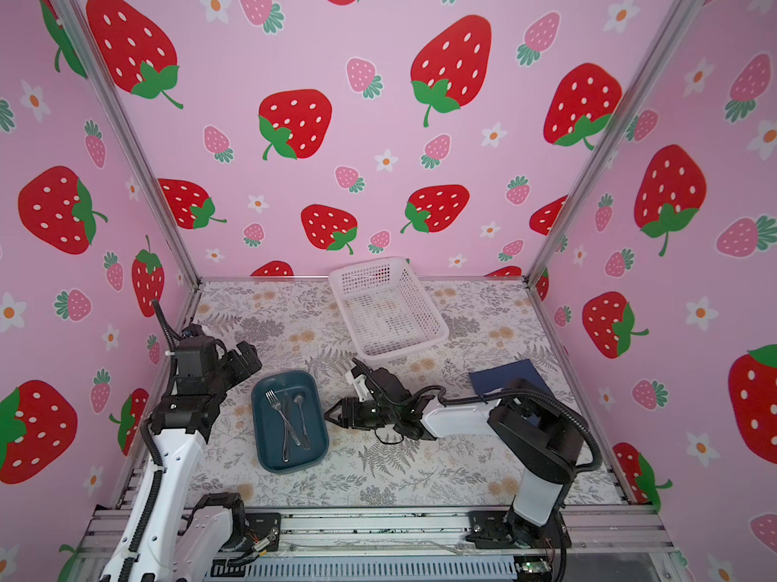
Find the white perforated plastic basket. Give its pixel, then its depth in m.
(387, 313), 1.138 m
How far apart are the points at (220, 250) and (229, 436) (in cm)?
61.6
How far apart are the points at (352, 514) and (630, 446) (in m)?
0.684
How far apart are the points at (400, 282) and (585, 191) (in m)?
0.574
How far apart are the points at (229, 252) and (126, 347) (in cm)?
46.7
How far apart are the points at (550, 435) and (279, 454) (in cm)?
60.5
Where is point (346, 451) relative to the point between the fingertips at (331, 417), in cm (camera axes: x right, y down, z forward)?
3.8, 8.4, -0.1
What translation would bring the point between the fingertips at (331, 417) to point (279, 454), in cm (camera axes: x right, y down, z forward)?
-12.6, 8.7, -0.8
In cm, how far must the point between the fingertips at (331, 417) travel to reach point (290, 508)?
21.5
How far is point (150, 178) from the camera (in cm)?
96.3
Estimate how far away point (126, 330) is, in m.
0.878
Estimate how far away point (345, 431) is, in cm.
90.0
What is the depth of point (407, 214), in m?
1.089
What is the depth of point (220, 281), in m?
1.240
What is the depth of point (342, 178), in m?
1.004
